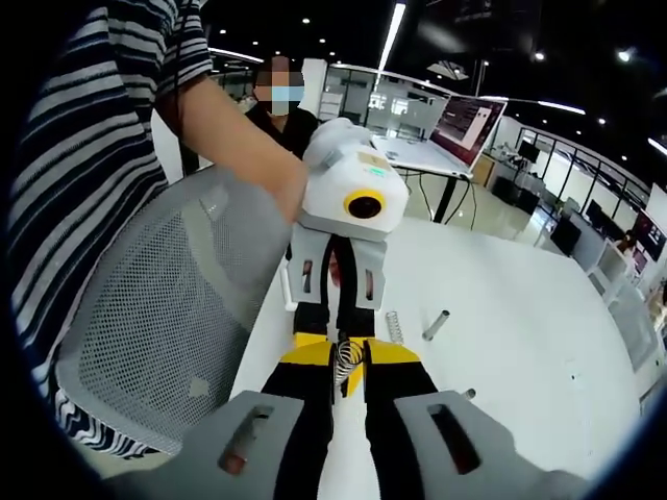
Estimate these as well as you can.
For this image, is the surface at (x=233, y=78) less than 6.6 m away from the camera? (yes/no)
Yes.
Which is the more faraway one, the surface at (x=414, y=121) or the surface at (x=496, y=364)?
The surface at (x=414, y=121).
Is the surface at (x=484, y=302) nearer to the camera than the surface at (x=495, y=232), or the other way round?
The surface at (x=484, y=302).
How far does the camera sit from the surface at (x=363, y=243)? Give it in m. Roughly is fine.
About 0.2 m.
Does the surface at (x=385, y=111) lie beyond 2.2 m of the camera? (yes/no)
Yes.
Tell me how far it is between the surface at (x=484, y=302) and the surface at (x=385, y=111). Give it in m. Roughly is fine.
About 5.4 m.
